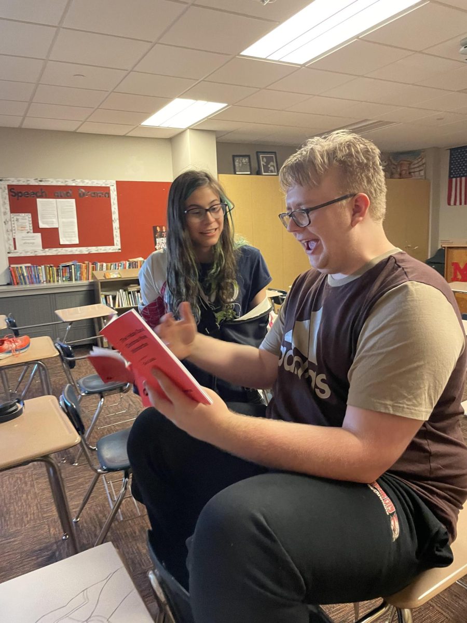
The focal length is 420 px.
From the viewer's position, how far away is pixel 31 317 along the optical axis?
5.13 m

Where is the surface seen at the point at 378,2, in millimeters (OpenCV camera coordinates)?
(930, -1985, 2709)

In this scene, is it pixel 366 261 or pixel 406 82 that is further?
pixel 406 82

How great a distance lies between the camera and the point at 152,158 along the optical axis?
232 inches

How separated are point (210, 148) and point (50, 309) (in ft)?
9.87

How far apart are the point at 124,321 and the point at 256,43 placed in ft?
10.2

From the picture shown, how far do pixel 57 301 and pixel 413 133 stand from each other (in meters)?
5.74

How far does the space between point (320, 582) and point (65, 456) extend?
2340 millimetres

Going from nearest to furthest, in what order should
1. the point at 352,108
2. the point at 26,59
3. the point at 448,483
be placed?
the point at 448,483 → the point at 26,59 → the point at 352,108

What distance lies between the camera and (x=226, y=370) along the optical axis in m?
1.31

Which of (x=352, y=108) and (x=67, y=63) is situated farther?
(x=352, y=108)

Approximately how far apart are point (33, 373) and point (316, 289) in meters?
3.03

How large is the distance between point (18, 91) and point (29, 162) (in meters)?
1.49

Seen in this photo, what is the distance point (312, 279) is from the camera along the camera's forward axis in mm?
1215

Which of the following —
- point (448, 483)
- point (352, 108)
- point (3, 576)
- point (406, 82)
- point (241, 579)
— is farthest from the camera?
point (352, 108)

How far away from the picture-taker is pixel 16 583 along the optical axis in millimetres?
865

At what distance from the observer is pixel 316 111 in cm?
499

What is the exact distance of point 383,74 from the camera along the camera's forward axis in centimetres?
385

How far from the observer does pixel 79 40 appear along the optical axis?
2.91 metres

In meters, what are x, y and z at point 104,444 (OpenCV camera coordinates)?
(-0.54, 0.55, 1.75)

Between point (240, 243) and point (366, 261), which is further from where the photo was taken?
point (240, 243)

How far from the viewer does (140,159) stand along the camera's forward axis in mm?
5812

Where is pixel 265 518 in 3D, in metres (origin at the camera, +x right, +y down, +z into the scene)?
(0.06, 0.35, 0.72)
